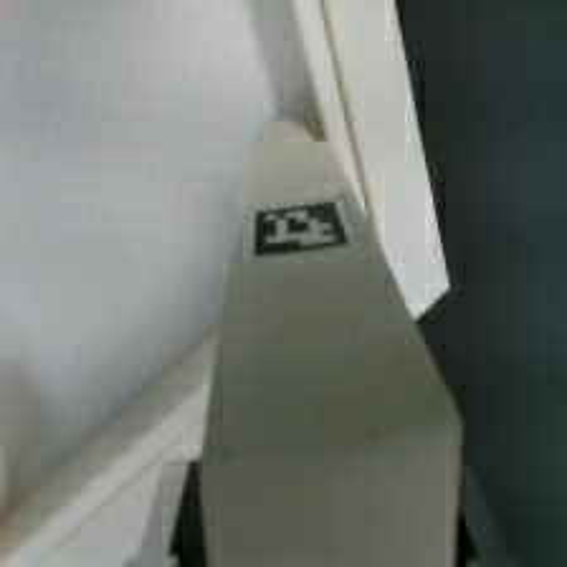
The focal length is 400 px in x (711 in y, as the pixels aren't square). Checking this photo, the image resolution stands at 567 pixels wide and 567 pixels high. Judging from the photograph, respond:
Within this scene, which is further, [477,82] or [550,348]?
[550,348]

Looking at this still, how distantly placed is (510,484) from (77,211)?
0.23 metres

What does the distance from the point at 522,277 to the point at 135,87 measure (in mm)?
182

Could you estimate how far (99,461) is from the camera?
6.64 inches

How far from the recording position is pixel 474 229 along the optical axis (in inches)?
7.33

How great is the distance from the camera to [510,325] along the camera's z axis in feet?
0.65

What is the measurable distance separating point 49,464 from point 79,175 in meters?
0.08

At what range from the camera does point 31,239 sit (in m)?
0.17

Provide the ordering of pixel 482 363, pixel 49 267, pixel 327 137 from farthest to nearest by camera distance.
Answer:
pixel 482 363
pixel 49 267
pixel 327 137

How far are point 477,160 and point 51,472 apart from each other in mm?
212

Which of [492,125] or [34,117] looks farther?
[492,125]

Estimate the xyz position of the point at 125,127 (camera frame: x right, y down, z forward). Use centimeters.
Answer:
(-6.5, -3.4, 16.0)

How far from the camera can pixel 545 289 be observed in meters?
0.20

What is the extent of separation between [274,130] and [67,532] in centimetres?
12.8

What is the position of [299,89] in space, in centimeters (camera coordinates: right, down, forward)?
(0.5, -4.3, 16.2)

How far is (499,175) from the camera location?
182 mm

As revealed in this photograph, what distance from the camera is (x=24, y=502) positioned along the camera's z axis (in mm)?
187

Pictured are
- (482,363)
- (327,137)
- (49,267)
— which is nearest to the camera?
(327,137)

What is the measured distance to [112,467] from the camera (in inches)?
6.42

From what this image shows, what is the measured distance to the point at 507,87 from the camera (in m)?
0.17

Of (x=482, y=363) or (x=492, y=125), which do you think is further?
(x=482, y=363)

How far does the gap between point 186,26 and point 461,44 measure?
113 millimetres

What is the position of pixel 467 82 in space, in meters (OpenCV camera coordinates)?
(0.077, -0.047, 0.172)
